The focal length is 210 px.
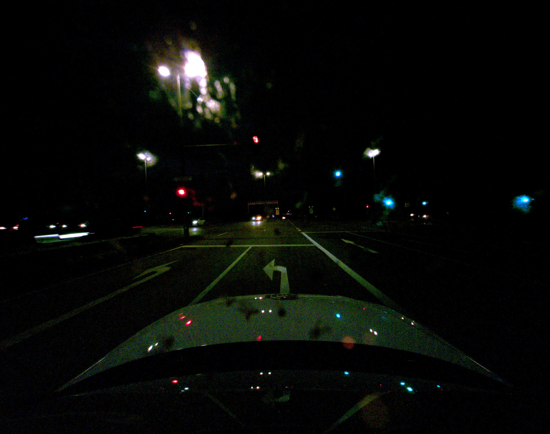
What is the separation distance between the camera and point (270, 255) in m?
7.85

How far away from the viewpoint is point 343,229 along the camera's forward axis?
20.8 m

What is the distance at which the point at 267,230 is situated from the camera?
70.4 ft

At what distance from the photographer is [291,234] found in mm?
16354

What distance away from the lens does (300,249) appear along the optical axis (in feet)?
29.8

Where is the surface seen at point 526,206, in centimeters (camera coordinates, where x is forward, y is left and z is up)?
(4794, -5777, 222)

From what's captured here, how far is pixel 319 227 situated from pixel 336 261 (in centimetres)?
1708

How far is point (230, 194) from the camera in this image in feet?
160

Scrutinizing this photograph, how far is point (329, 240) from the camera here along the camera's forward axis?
39.2 feet

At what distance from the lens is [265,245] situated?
10672 millimetres

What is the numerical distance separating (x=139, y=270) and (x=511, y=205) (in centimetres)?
7303

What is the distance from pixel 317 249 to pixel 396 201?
56868 mm

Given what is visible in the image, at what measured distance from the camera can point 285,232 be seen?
18202 mm

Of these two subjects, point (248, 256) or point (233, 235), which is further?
point (233, 235)

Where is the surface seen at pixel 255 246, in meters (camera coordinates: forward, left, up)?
(10.46, 1.17, -1.52)

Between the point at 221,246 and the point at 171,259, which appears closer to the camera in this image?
the point at 171,259

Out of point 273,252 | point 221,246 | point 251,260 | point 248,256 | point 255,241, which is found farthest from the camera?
point 255,241

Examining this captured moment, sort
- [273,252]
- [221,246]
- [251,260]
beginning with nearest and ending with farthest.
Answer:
[251,260] < [273,252] < [221,246]

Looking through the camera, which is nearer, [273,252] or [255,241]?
[273,252]

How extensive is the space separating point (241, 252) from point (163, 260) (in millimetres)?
2881

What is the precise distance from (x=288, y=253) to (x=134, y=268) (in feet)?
16.9

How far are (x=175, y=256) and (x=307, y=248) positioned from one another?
220 inches

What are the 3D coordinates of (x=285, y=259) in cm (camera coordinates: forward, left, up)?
(720, -24, -151)
